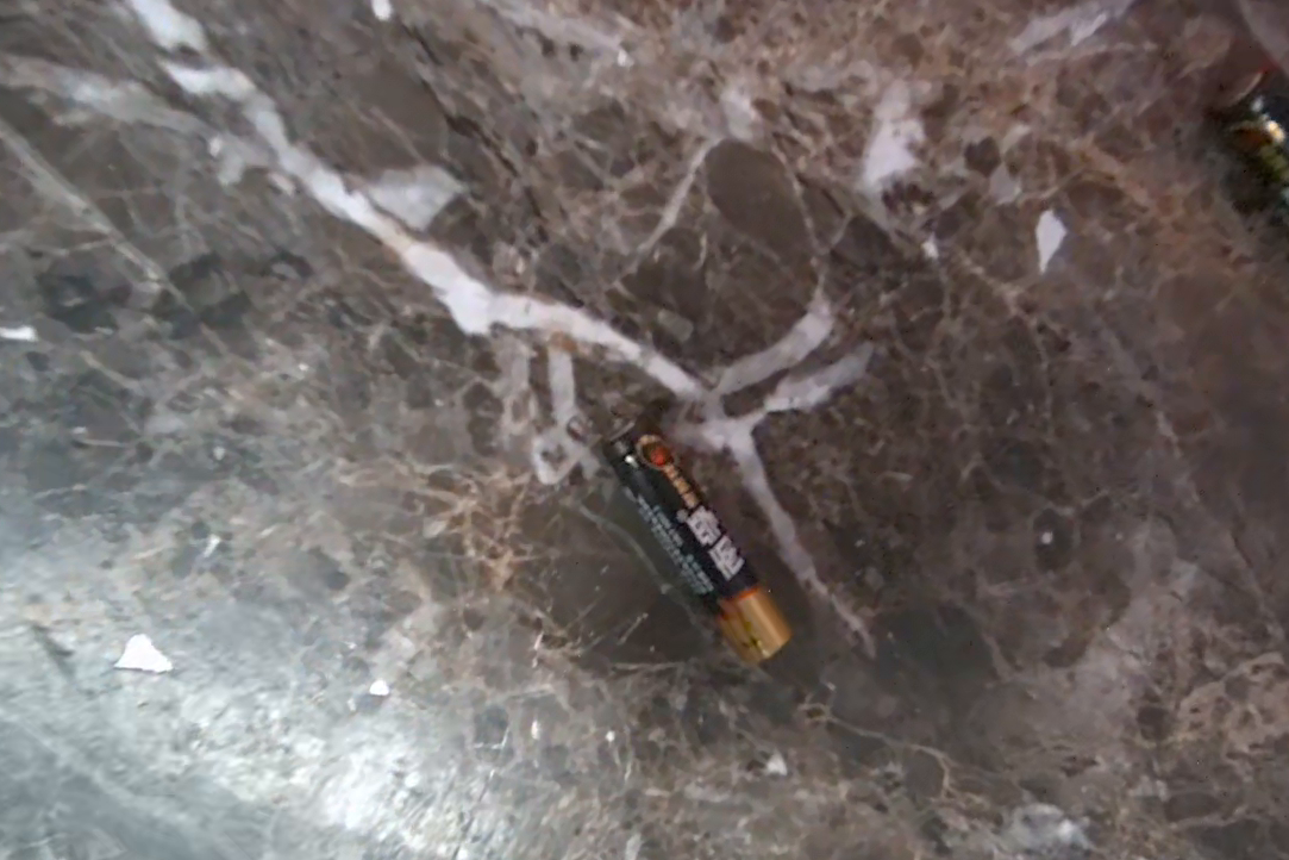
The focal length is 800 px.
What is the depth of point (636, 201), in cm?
12.6
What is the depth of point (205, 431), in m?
0.127
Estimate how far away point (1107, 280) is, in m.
0.135
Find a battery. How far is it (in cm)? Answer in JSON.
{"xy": [683, 524], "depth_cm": 12.8}
